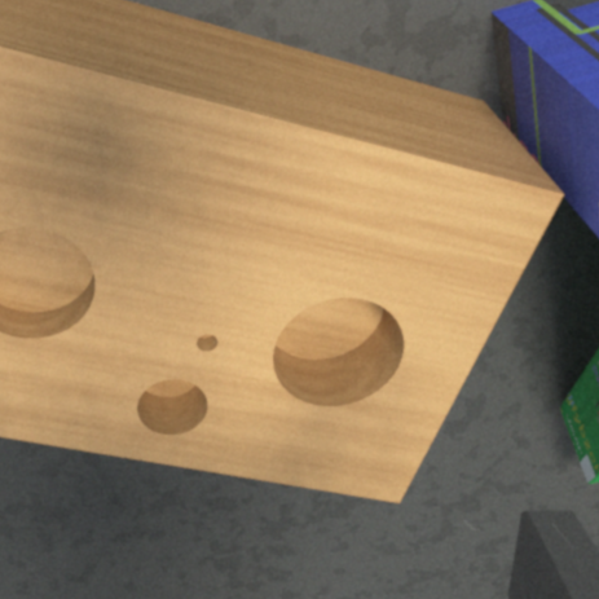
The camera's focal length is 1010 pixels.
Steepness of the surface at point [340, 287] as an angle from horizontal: 0 deg
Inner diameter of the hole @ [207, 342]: 0.005 meters
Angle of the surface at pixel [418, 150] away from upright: 1 deg
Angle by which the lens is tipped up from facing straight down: 34 deg
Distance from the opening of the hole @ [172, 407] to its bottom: 0.014 meters
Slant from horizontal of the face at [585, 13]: 90 deg
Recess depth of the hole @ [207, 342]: 0.005 meters
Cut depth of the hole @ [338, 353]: 0.019 meters
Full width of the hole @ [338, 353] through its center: 0.030 meters
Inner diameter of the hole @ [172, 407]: 0.016 meters
